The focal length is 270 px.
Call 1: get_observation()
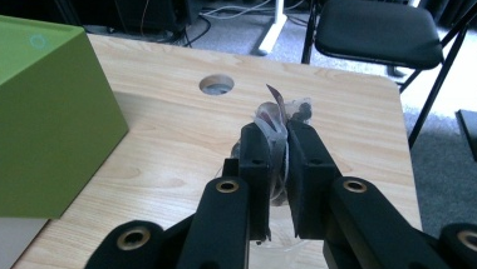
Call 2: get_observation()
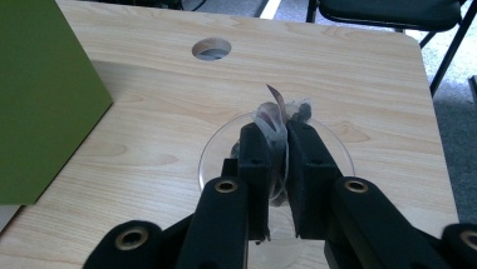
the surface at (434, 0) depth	69 centimeters
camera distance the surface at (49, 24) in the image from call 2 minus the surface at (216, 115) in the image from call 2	-7 centimeters
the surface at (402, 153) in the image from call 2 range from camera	23 centimeters
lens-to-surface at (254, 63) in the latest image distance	32 centimeters
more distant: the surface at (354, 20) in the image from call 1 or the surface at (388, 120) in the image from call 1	The surface at (354, 20) in the image from call 1
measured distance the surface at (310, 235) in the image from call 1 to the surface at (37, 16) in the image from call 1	173 centimeters
